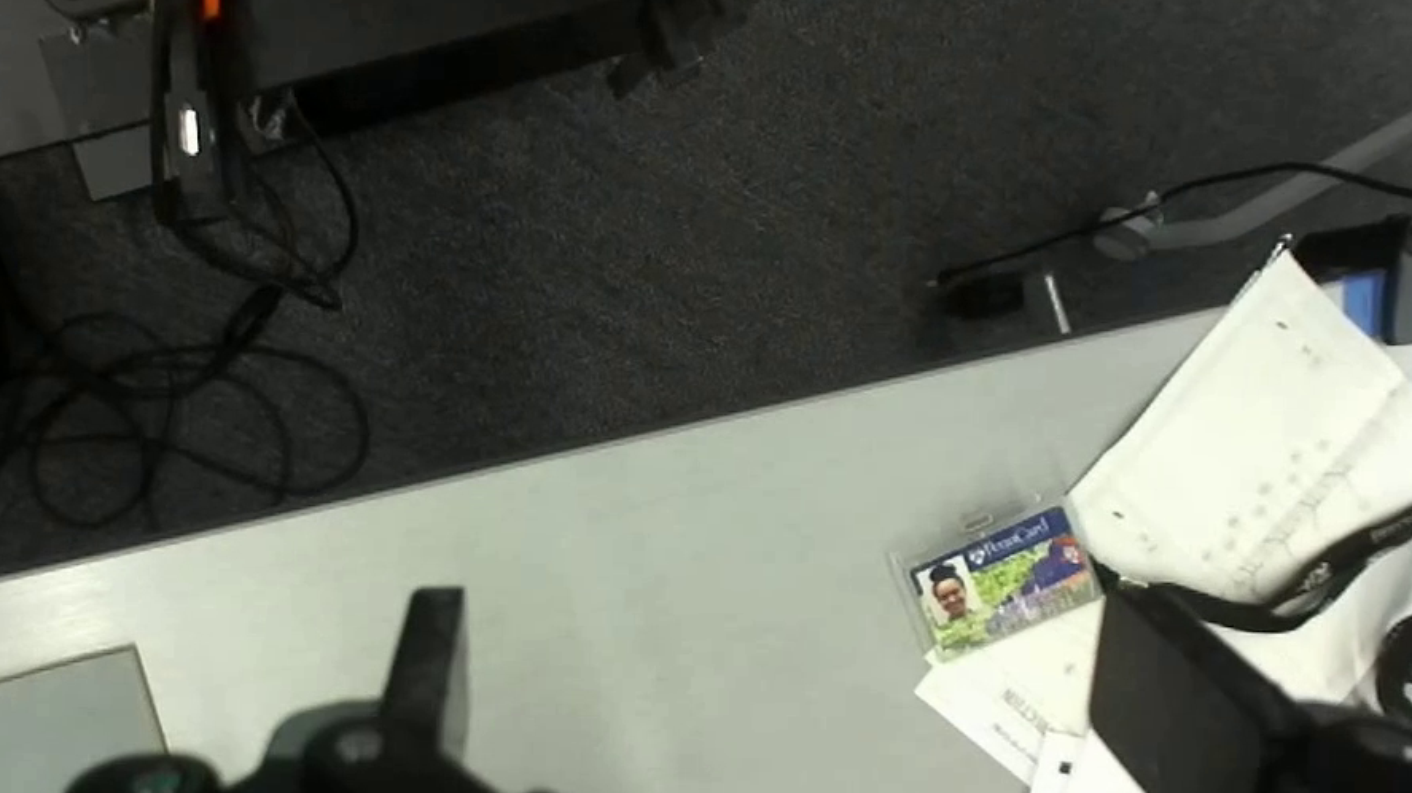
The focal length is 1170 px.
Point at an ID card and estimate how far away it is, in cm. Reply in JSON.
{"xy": [1005, 578], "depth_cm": 60.6}
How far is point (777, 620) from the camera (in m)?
0.607
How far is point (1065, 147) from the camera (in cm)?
129.3
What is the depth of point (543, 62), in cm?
115.1
